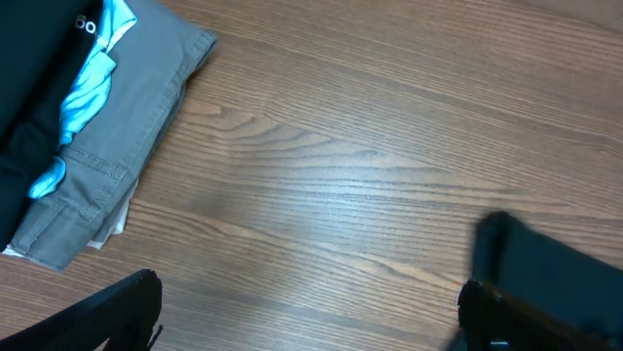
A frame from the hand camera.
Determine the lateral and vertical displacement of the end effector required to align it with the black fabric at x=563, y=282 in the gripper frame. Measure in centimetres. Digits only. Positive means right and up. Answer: 30.1, -20.7
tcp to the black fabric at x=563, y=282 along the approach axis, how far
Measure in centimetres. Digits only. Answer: 21.2
